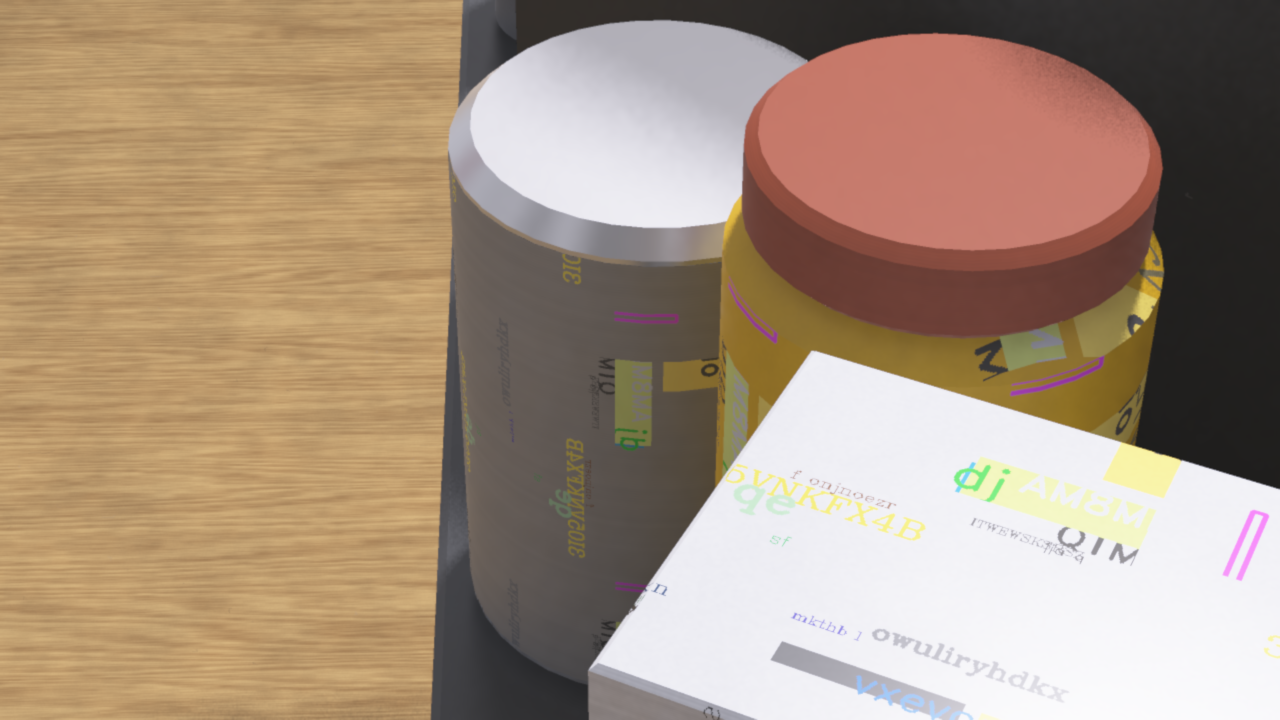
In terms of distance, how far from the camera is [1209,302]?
0.444 m

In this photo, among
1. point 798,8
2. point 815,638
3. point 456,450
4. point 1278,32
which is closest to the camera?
point 815,638

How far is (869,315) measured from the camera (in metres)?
0.340

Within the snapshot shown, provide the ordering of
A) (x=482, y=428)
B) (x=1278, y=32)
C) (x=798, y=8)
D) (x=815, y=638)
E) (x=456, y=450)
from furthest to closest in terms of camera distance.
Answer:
1. (x=456, y=450)
2. (x=798, y=8)
3. (x=482, y=428)
4. (x=1278, y=32)
5. (x=815, y=638)

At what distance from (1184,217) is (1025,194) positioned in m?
0.106

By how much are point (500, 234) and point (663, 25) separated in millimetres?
64

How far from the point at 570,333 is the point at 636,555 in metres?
0.050

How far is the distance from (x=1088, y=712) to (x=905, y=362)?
0.093 m

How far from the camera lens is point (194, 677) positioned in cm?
162.1

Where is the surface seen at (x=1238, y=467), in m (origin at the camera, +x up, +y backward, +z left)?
(-0.020, -0.457, -0.110)

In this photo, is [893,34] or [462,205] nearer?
[462,205]

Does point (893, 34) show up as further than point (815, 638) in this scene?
Yes

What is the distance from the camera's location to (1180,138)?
0.431 metres

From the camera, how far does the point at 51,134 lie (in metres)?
2.120

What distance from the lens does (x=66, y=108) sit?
84.73 inches

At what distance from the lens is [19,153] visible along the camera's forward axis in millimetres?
2097

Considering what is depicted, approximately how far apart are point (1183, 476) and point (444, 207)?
177.1 centimetres

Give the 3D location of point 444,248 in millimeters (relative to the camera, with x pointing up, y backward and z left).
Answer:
(90, -1993, 157)

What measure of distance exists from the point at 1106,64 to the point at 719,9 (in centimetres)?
9.6

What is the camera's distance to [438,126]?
2.132m

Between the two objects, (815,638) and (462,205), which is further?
(462,205)

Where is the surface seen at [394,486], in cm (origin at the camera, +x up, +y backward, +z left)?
(-9.0, -176.8, 17.5)

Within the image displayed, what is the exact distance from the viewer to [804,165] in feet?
1.141
